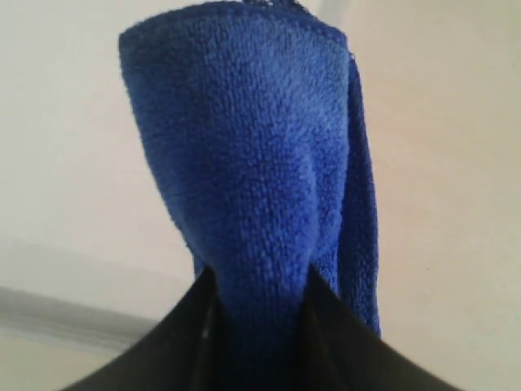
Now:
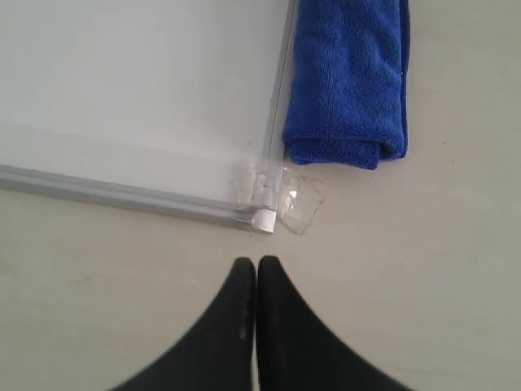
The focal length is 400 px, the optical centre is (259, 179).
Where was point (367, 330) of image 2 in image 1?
out of view
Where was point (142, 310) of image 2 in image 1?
out of view
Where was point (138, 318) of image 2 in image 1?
out of view
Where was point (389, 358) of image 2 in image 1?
out of view
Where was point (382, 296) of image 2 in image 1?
out of view
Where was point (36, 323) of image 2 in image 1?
out of view
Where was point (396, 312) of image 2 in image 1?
out of view
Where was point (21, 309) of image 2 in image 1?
out of view
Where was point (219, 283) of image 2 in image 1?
out of view
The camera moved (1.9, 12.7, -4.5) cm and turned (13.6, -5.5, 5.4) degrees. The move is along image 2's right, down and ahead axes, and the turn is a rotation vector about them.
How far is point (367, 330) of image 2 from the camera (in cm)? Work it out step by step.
In image 1: out of view, so can't triangulate
Depth by eye ≈ 24.4 cm
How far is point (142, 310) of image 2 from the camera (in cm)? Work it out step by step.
In image 1: out of view, so can't triangulate
Depth by eye ≈ 24.6 cm
